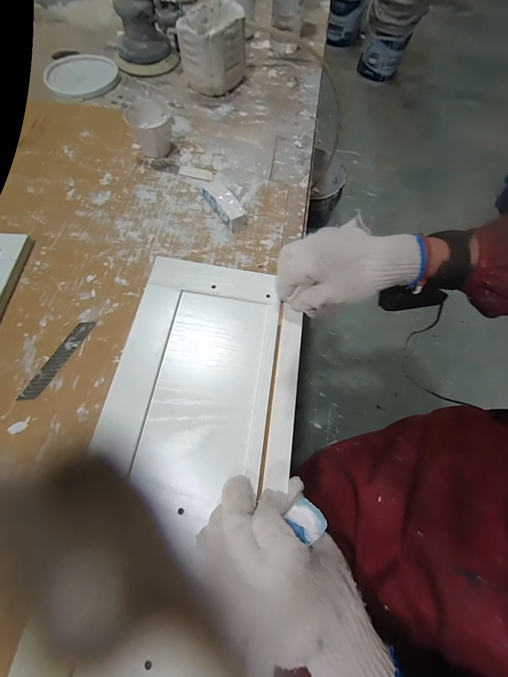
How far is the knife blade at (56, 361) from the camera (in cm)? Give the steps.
Opposite edges: (90, 321), (24, 400)
Real size ≈ 10.8 cm
Size in the image = √((90 − 24)² + (400 − 321)²) = 103 px
Focal length ≈ 280 px
Distance = focal length × real size / size in the image = 280 × 10.8 / 103 = 29.4 cm
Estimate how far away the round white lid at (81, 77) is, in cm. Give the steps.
Opposite edges: (43, 77), (120, 77)
Real size ≈ 13.7 cm
Size in the image = 120 − 43 = 77 px
Distance = focal length × real size / size in the image = 280 × 13.7 / 77 = 49.8 cm
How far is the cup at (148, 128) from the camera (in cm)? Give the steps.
Opposite edges: (137, 98), (168, 154)
Real size ≈ 9.3 cm
Size in the image = √((168 − 137)² + (154 − 98)²) = 64 px
Distance = focal length × real size / size in the image = 280 × 9.3 / 64 = 40.7 cm
